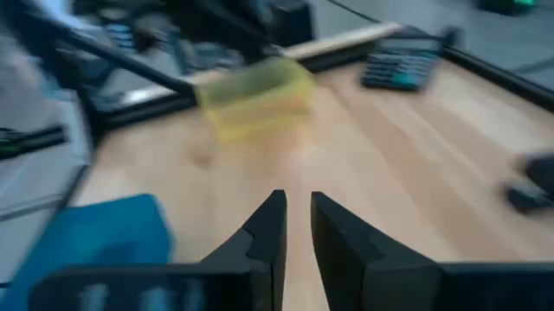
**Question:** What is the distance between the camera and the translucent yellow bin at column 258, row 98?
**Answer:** 46.6 cm.

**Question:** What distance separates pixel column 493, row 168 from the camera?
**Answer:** 34.3 cm.

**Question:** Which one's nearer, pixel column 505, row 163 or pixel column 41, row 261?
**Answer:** Pixel column 41, row 261.

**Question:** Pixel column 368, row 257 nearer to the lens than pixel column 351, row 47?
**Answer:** Yep.

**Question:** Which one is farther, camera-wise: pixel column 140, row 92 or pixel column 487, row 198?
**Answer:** Pixel column 140, row 92.

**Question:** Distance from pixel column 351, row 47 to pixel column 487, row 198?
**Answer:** 46.6 cm.

